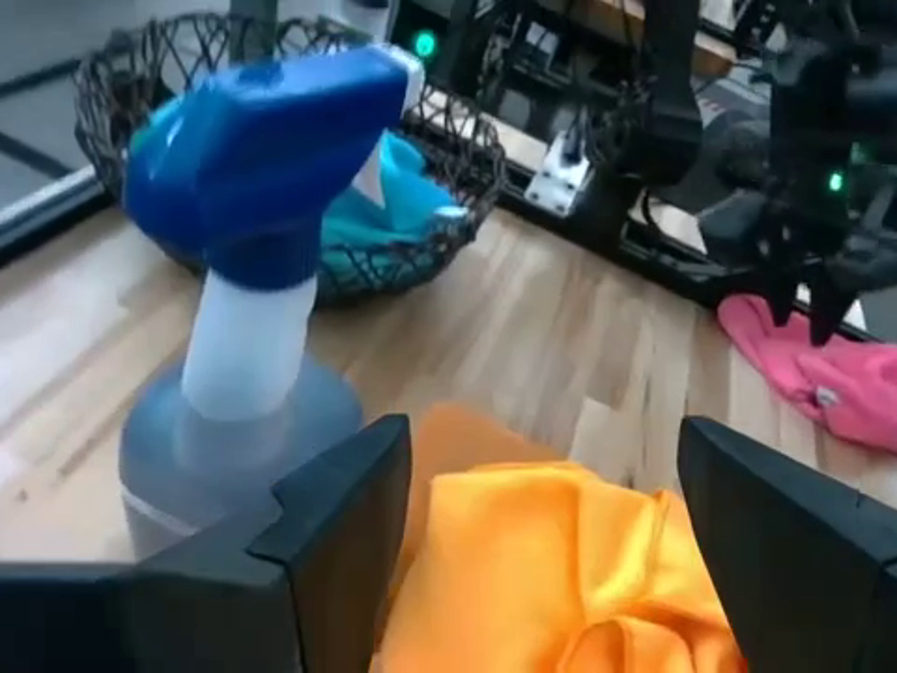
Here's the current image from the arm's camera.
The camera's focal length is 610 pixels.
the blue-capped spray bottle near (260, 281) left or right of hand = left
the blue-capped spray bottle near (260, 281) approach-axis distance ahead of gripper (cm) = 7.9
